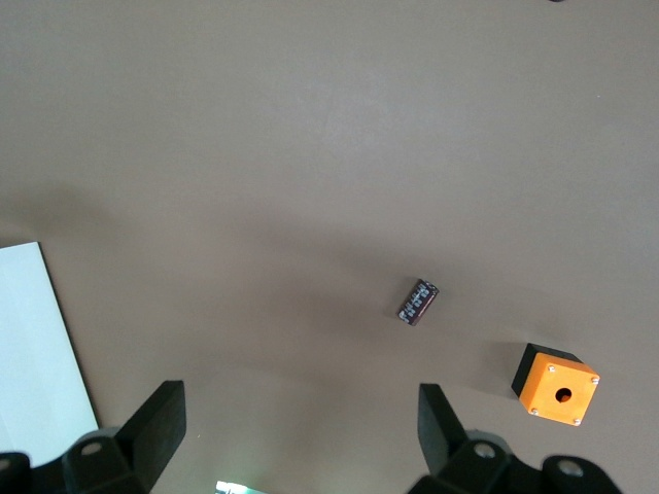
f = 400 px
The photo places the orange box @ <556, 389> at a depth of 52.4 cm.
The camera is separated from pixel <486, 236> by 55.0 cm.
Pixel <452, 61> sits 50.9 cm from the camera.
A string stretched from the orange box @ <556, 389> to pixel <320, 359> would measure 32.5 cm.
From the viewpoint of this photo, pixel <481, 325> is 57.5 cm away.
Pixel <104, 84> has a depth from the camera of 54.2 cm.
